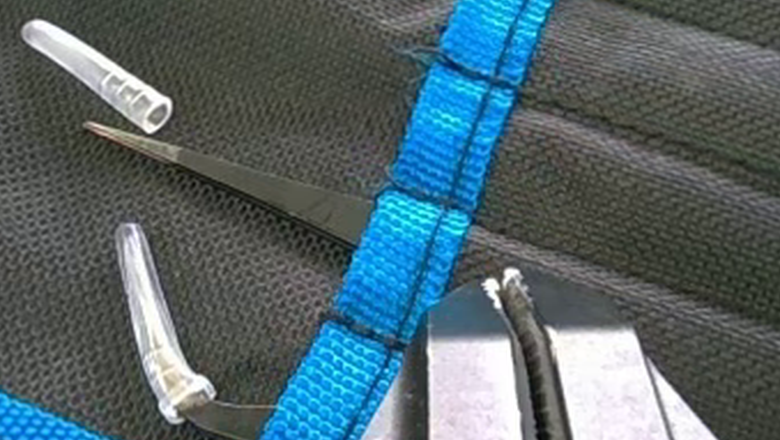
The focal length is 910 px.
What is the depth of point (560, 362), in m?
0.074
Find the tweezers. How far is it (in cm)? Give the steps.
Location: (337, 213)
Edges: (97, 135), (364, 224)
Size in pixels = sqrt((364 - 97)^2 + (224 - 135)^2) = 281 px
Real size ≈ 3.9 cm
Distance from the camera = focal length * real size / size in pixels = 910 * 3.9 / 281 = 12.6 cm
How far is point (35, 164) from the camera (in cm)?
12.1
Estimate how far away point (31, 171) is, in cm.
12.0
